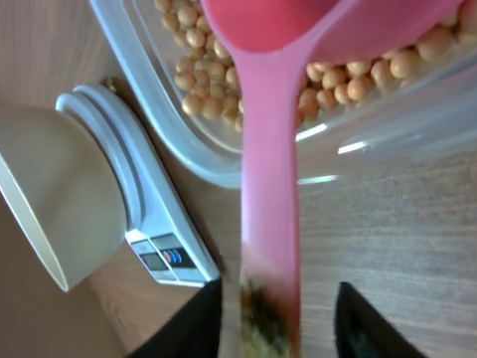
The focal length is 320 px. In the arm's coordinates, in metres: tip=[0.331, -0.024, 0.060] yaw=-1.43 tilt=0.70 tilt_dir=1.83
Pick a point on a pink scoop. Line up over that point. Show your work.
Pink scoop: at (277, 34)
Going straight down, the gripper lands at: (386, 195)
Gap right in the image ≈ -0.002 m
Gap up in the image ≈ 0.071 m
Image right, in the arm's axes = (cos(yaw), sin(yaw)) = (cos(-1.43), sin(-1.43)) = (0.140, -0.990)
Image up, in the arm's axes = (-sin(yaw), cos(yaw)) = (0.990, 0.140)
Move = gap right × image right + gap up × image up = -0.002 × (0.140, -0.990) + 0.071 × (0.990, 0.140) = (0.070, 0.012) m
New position = tip + move = (0.331, -0.024) + (0.070, 0.012) = (0.401, -0.012) m
Distance to move = √(0.070² + 0.012²) = 0.071 m
Lined up already (within 0.02 m)? 0.071 ≥ 0.02, so no
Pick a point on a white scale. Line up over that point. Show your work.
White scale: at (162, 237)
Going straight down, the gripper lands at: (386, 195)
Gap right in the image ≈ -0.195 m
Gap up in the image ≈ -0.117 m
Image right, in the arm's axes = (cos(yaw), sin(yaw)) = (cos(-1.43), sin(-1.43)) = (0.140, -0.990)
Image up, in the arm's axes = (-sin(yaw), cos(yaw)) = (0.990, 0.140)
Move = gap right × image right + gap up × image up = -0.195 × (0.140, -0.990) + (-0.117) × (0.990, 0.140) = (-0.143, 0.177) m
New position = tip + move = (0.331, -0.024) + (-0.143, 0.177) = (0.188, 0.153) m
Distance to move = √((-0.143)² + 0.177²) = 0.228 m
Lined up already (within 0.02 m)? 0.228 ≥ 0.02, so no
